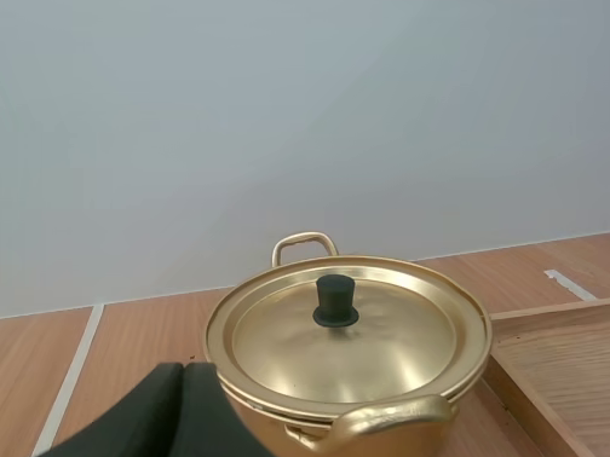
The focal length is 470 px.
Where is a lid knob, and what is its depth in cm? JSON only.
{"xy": [337, 312], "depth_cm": 27.7}
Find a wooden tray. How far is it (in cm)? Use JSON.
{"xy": [551, 366], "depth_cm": 31.8}
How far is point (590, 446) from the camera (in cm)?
25.8
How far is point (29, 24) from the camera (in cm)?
38.7
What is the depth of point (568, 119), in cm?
44.2
